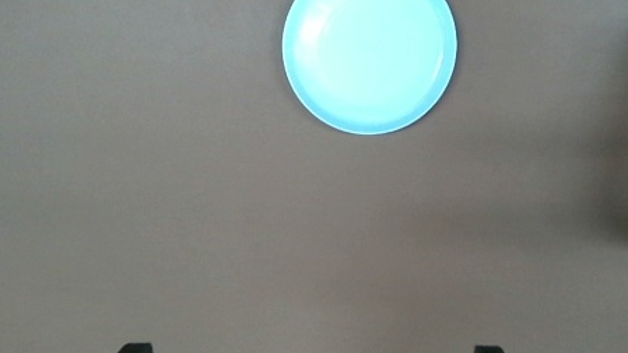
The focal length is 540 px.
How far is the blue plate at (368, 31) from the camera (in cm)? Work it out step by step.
Real size ≈ 18.5 cm
Edges: (283, 45), (456, 45)
Size in the image = 456 - 283 = 173 px
Distance from the camera = focal length · real size / size in the image = 540 · 18.5 / 173 = 57.7 cm
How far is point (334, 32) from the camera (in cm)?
58.2
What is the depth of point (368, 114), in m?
0.598
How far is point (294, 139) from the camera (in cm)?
61.7
